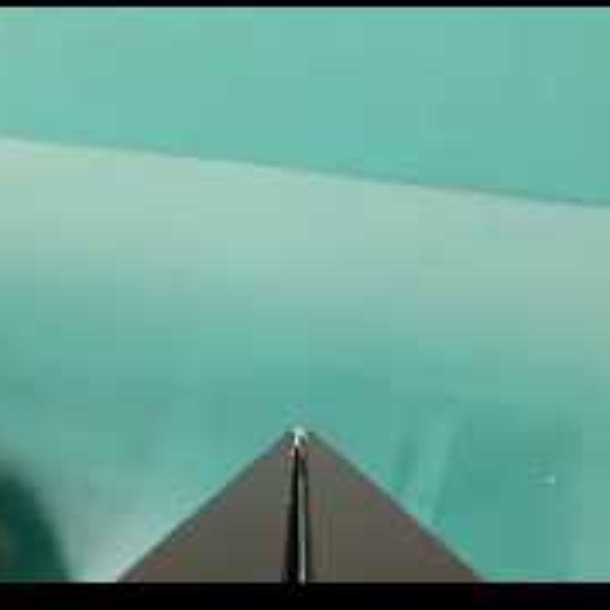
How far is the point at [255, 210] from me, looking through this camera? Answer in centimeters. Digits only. 73.9
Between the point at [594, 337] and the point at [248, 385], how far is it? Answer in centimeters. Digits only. 28.3
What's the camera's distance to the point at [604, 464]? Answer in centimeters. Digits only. 59.5
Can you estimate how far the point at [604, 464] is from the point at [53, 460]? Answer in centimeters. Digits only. 42.8
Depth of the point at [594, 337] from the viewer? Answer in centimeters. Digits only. 64.8
